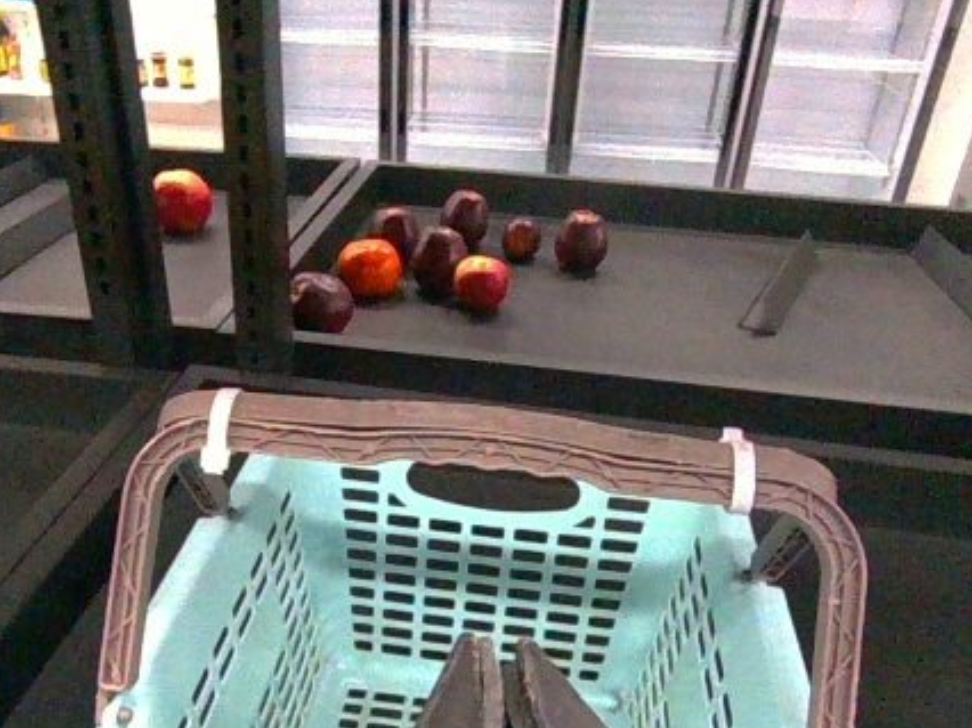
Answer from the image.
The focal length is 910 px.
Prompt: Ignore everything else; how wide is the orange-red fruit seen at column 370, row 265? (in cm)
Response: approx. 9.3 cm

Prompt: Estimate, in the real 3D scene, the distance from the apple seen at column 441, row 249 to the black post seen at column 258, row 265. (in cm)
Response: approx. 52.4 cm

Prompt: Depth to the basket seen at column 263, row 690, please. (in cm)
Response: approx. 50.3 cm

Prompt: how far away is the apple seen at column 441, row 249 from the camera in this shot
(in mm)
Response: approx. 1304 mm

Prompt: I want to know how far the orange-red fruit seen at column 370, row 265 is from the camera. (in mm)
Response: approx. 1268 mm

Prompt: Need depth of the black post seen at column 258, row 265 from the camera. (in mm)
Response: approx. 831 mm

